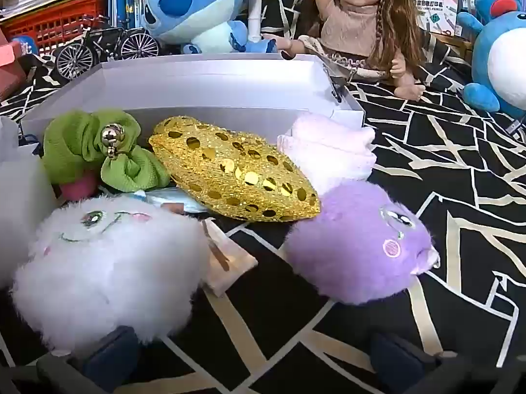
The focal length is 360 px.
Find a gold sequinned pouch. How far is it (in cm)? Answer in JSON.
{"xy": [237, 175], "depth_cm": 14.8}
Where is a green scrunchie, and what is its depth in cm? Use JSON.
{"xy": [96, 150], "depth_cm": 19.4}
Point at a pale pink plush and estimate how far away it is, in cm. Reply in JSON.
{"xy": [329, 150], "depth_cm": 20.4}
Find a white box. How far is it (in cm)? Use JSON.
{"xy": [212, 81], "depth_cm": 40.4}
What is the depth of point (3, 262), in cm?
15.4
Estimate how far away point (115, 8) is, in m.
0.485
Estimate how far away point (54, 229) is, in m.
0.150
